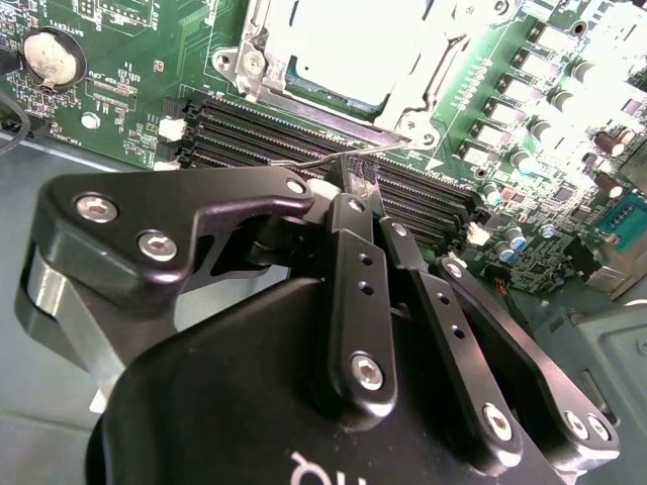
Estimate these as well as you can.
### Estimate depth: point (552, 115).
17.2 centimeters

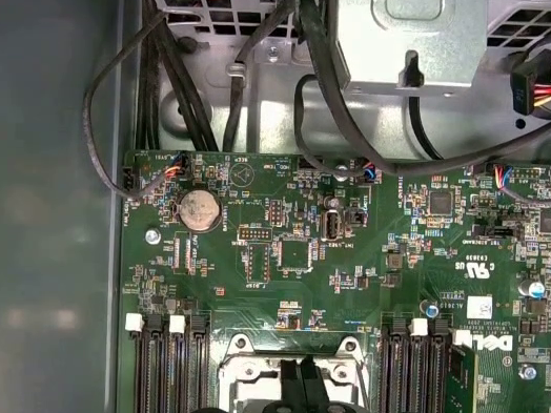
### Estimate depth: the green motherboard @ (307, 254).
21.1 centimeters

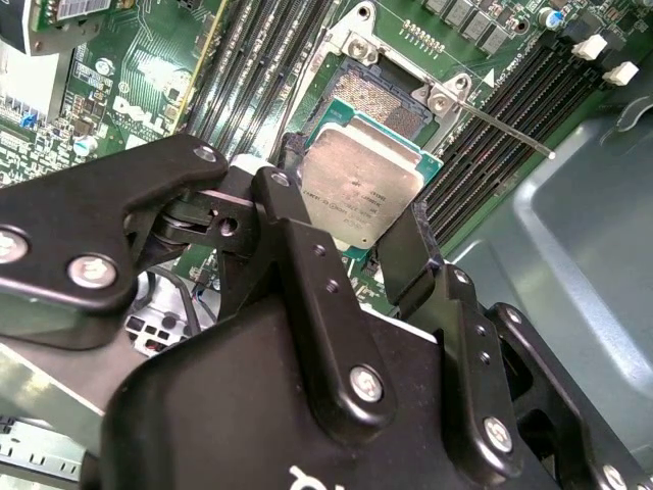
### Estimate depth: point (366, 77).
18.6 centimeters

